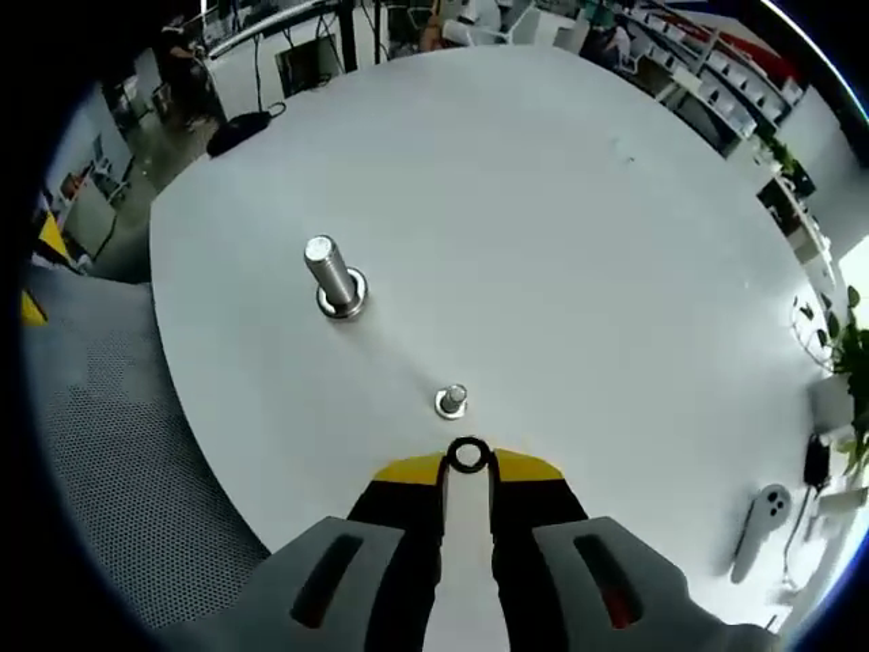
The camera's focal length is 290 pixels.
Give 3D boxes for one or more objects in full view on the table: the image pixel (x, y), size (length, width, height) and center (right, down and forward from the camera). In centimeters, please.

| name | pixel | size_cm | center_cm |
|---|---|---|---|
| large metal bolt | [342, 291] | [3.6, 3.0, 6.9] | [-6.3, -2.8, 17.1] |
| large metal bolt | [451, 401] | [2.0, 1.9, 1.6] | [1.0, 4.8, 17.3] |

